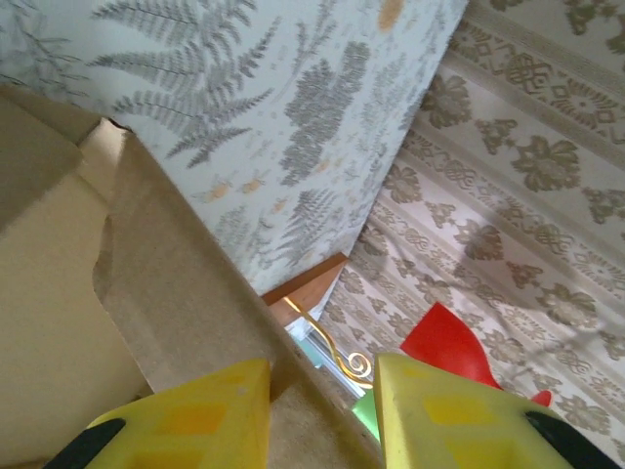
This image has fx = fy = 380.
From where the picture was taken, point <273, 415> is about 9.4cm away.
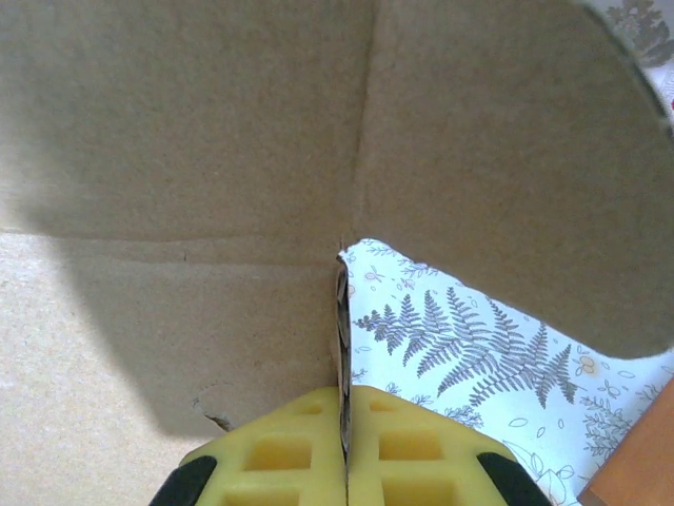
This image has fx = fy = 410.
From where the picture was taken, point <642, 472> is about 21.9cm away.
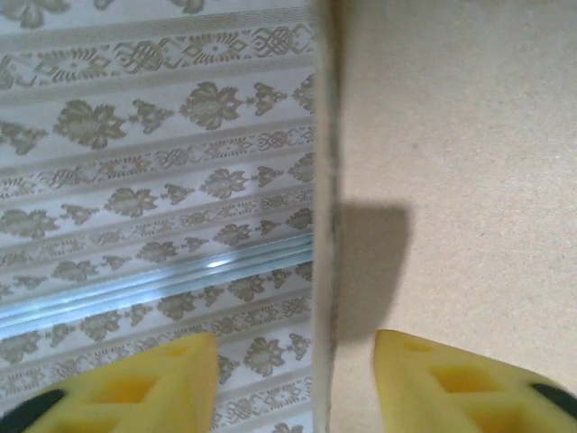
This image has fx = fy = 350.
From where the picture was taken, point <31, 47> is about 30.8cm away.
